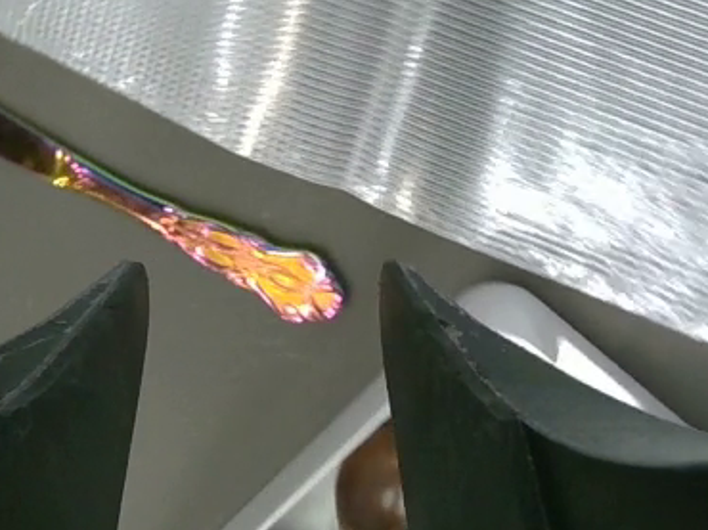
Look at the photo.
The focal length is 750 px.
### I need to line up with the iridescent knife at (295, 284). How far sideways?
My estimate is 0.3 inches right.

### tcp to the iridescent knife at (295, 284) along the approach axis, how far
2.1 inches ahead.

